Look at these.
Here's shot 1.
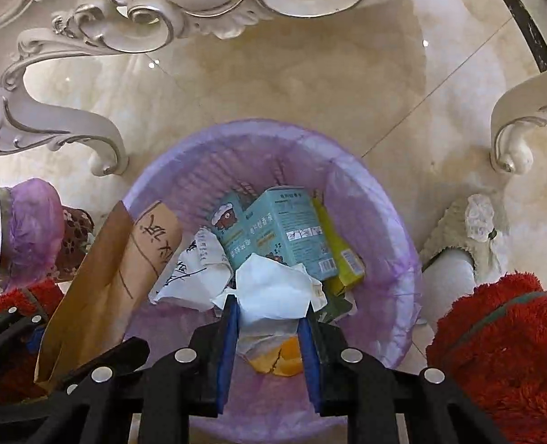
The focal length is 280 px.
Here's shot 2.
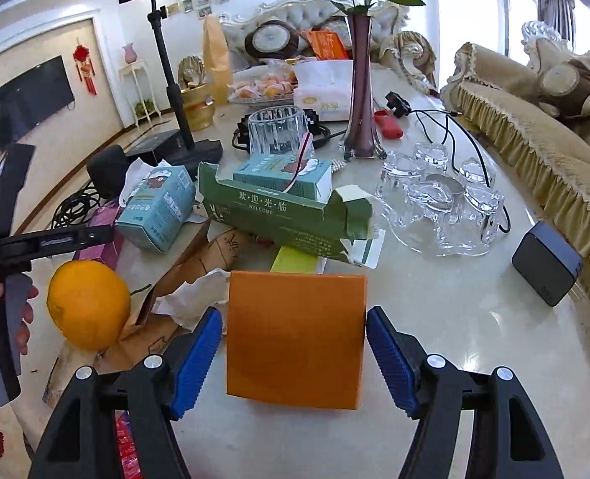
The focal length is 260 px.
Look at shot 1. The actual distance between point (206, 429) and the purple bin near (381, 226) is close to 209mm.
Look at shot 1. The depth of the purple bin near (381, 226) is 169mm.
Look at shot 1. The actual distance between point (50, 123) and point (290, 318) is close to 425mm.
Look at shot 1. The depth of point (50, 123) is 288mm.
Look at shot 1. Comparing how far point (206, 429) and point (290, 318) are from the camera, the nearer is point (290, 318).
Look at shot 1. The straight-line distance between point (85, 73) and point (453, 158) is 946mm.
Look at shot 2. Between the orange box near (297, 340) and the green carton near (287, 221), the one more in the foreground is the orange box.
